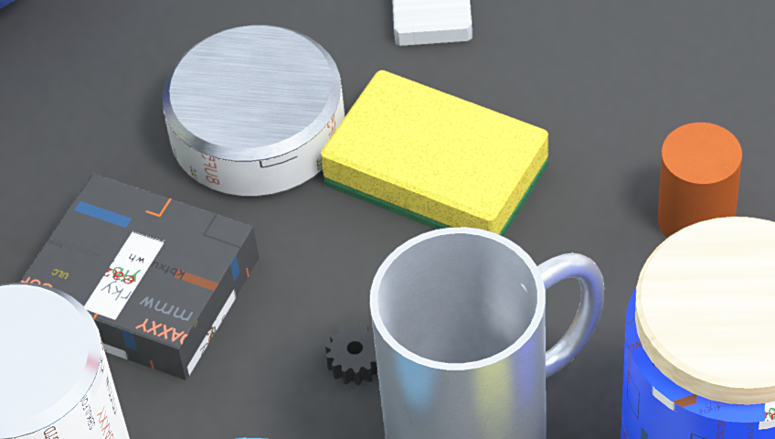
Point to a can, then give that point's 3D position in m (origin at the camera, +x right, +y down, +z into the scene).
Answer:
(252, 110), at (-0.063, -0.051, 1.025)

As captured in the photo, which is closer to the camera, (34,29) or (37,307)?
(37,307)

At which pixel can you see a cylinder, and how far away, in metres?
(697, 176), 0.967 metres

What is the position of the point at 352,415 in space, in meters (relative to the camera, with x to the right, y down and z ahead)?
(-0.015, 0.086, 0.959)

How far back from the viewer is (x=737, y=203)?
1018 millimetres

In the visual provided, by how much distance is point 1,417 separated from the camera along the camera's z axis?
0.838m

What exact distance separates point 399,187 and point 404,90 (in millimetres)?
57

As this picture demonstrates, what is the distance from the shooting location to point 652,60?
1075 millimetres

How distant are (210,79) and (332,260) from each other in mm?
107

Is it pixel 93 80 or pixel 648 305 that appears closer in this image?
pixel 648 305

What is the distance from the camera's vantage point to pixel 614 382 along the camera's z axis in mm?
961

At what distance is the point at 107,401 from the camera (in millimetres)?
871

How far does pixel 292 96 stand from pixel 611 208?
158 millimetres

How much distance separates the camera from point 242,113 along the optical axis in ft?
3.358

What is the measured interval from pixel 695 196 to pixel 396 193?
5.47 inches

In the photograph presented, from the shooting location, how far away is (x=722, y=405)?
818 mm

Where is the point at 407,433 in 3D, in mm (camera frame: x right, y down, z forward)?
(8, 87, 891)

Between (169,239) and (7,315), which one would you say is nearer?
(7,315)

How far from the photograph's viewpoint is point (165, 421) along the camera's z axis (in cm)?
96.3
